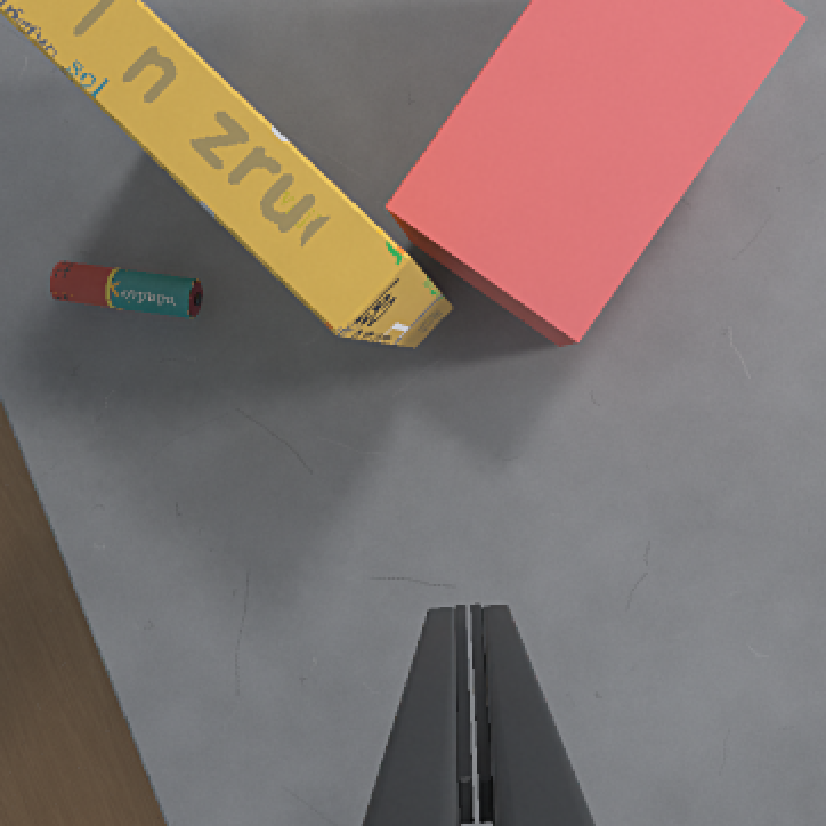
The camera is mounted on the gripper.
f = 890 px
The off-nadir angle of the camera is 6°.
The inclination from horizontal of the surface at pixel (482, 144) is 0°.
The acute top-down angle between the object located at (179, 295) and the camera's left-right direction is 8°.
